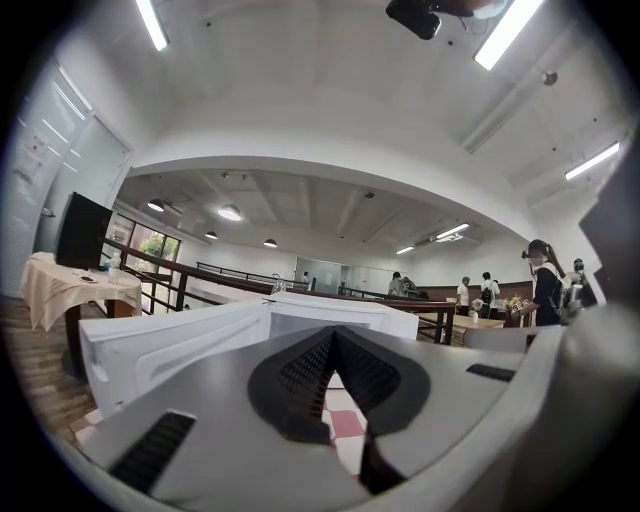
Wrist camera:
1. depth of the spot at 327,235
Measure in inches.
Depth: 175.6 inches.
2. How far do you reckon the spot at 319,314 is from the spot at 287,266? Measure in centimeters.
Roughly 402.4 centimeters in a straight line.
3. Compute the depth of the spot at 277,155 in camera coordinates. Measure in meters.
Close to 1.262 meters.
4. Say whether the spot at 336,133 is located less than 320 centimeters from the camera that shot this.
Yes.
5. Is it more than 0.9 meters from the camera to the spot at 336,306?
No.
